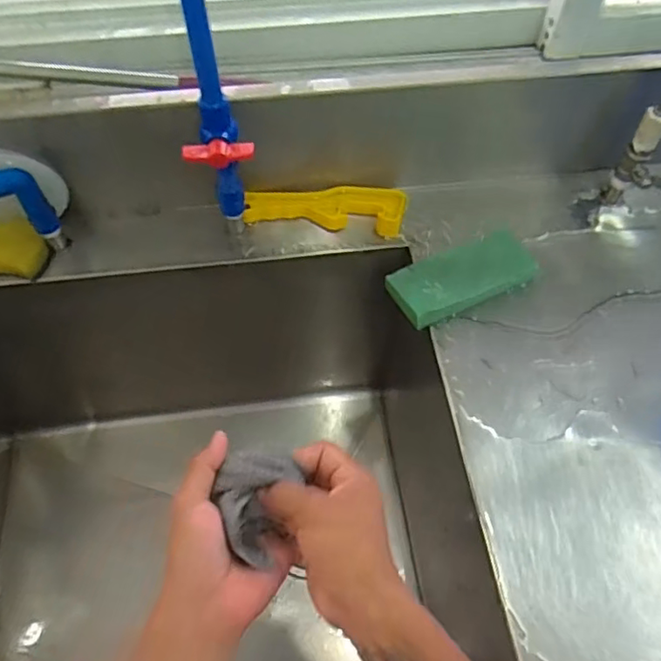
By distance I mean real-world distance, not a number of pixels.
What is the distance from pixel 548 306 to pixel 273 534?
1.265 feet

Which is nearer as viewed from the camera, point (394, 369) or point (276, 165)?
point (276, 165)

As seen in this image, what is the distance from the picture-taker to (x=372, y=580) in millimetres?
349

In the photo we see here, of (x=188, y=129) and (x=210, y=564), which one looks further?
(x=188, y=129)

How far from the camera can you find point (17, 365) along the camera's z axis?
36.58 inches

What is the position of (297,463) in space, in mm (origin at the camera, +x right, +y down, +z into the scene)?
(-24, 97, 429)

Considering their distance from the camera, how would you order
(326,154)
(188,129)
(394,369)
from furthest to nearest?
(394,369), (326,154), (188,129)

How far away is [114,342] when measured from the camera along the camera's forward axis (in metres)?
1.049

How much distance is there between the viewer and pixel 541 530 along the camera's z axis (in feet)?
1.733

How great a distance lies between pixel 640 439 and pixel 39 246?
2.155 ft

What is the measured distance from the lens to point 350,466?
1.381 feet

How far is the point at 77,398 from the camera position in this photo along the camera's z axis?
1.041 metres

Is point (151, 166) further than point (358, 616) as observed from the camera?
Yes

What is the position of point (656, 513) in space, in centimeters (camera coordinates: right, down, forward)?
(29.5, 16.5, 53.5)

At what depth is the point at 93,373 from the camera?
1.048 meters

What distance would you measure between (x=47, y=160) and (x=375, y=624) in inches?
21.92

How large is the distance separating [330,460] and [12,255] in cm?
44.8

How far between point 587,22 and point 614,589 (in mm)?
566

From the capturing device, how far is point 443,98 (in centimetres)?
65.6

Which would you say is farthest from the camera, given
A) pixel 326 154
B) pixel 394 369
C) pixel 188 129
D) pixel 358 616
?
pixel 394 369

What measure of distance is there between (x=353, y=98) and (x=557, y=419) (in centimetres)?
39.4

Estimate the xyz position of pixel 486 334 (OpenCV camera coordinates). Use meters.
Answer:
(0.164, 0.004, 0.622)

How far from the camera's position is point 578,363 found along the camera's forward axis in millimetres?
612
